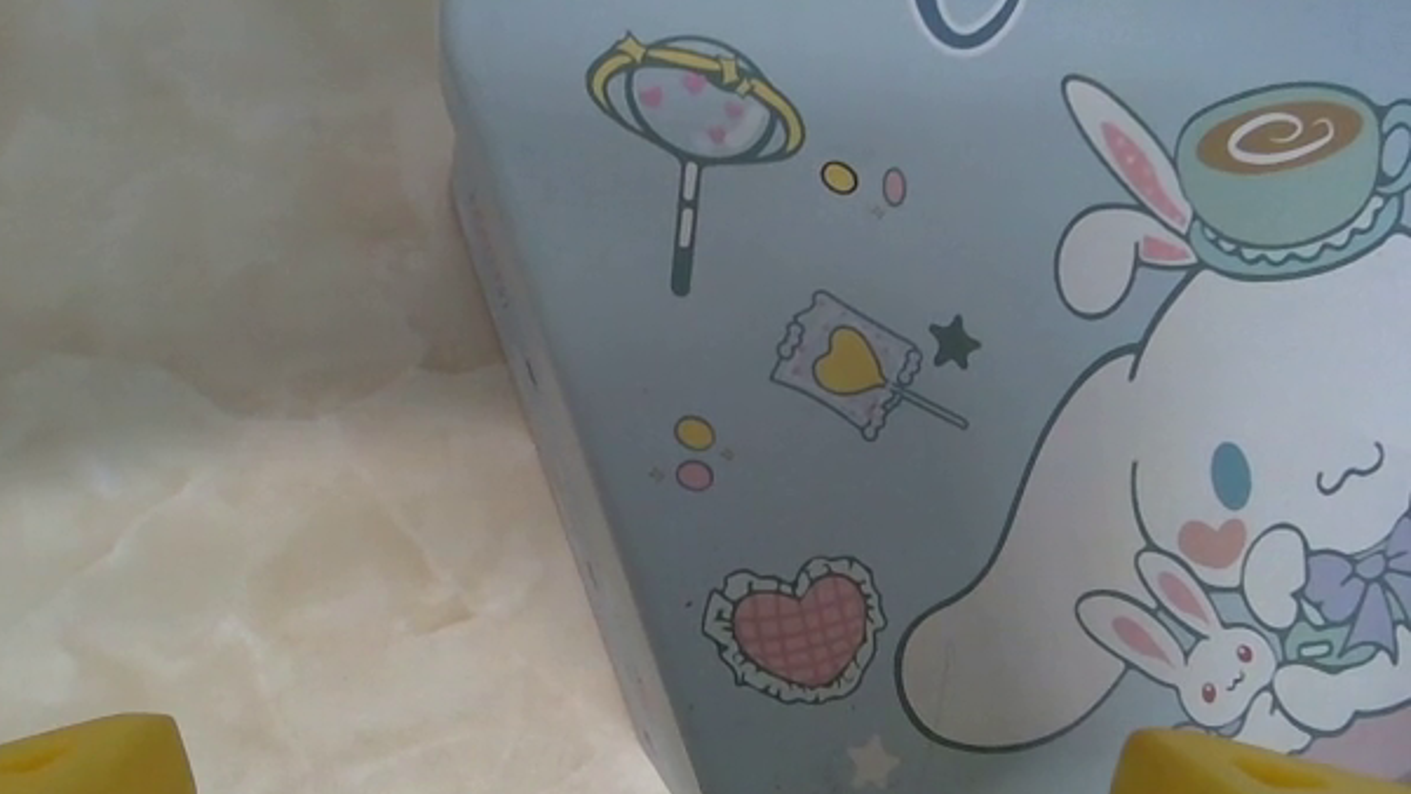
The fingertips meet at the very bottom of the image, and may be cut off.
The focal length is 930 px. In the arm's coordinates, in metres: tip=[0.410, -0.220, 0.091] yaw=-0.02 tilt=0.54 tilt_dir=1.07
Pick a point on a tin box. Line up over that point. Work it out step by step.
Tin box: at (848, 332)
Spot straight below the gripper: (542, 630)
Error right in the image ≈ 0.020 m
Error up in the image ≈ 0.044 m
Image right, in the arm's axes = (cos(yaw), sin(yaw)) = (cos(-0.02), sin(-0.02)) = (1.000, -0.020)
Image up, in the arm's axes = (-sin(yaw), cos(yaw)) = (0.020, 1.000)
Move = error right · image right + error up · image up = 0.020 · (1.000, -0.020) + 0.044 · (0.020, 1.000) = (0.021, 0.044) m
Goal = tip + move = (0.410, -0.220) + (0.021, 0.044) = (0.431, -0.176) m
Distance to move = √(0.021² + 0.044²) = 0.049 m
Lined up before the move (within 0.02 m)? 0.049 ≥ 0.02, so no
